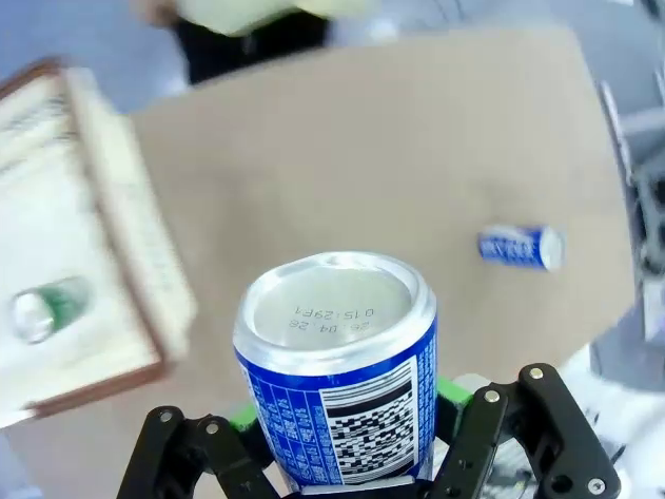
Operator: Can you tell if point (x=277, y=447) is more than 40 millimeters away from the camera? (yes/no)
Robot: Yes
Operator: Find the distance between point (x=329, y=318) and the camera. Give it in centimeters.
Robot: 9.3 centimeters
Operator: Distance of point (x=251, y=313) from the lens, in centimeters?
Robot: 9.7 centimeters
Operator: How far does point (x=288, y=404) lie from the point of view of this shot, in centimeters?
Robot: 8.5 centimeters
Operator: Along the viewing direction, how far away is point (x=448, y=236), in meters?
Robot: 0.519 meters
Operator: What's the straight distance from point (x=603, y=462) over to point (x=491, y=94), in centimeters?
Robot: 57.6 centimeters
